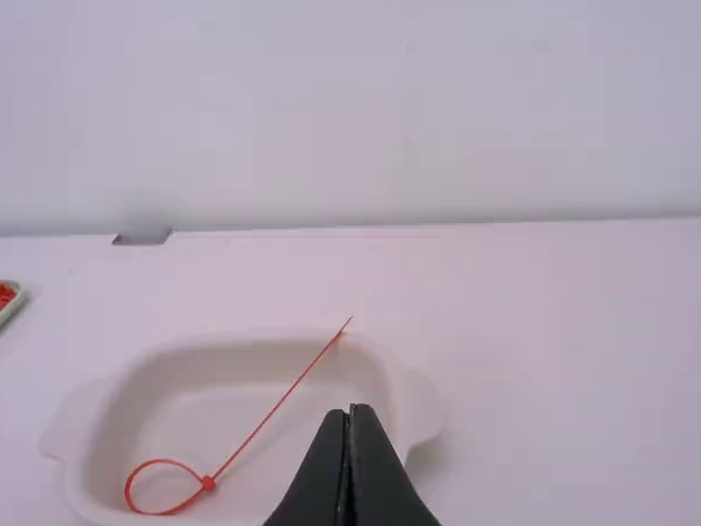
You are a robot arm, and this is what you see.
farther target (the white dish near <404, 416>, the surface at <36, 353>)	surface at <36, 353>
lens-to-surface at <23, 239> distance (centimetres)	55.8
depth difference (the surface at <364, 160> farther than the surface at <300, 299>) (centimetres)	10.8
the surface at <8, 90> range from camera (centimetres)	50.4
farther one between the surface at <496, 30> and the surface at <368, 481>	surface at <496, 30>
the surface at <23, 239> to the white dish near <404, 416> dist (centimetres)	53.8
measured distance the surface at <36, 353> to the surface at <8, 90> (centimetres)	31.8
